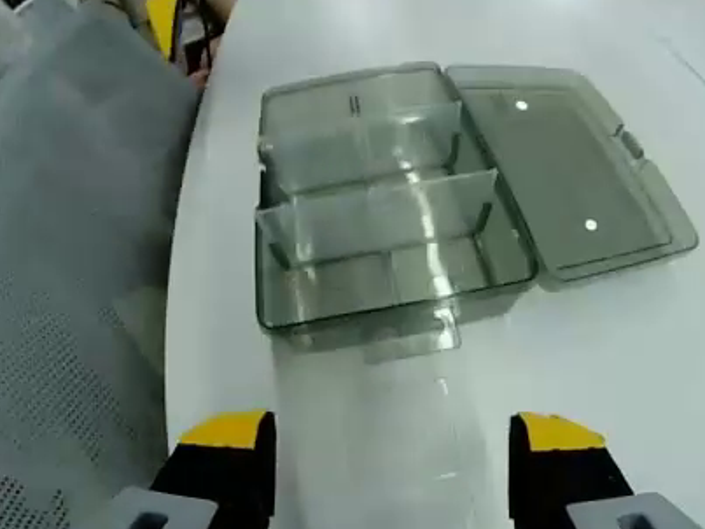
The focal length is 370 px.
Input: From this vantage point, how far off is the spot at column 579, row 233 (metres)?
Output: About 0.162 metres.
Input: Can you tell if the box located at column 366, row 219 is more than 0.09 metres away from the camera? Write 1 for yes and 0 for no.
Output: 1
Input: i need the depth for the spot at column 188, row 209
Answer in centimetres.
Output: About 24.2 centimetres.
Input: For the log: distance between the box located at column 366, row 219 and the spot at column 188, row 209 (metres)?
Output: About 0.141 metres.
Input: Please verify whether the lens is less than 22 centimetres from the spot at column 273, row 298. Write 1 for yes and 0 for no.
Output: 1
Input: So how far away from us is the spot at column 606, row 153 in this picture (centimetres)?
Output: About 18.8 centimetres.
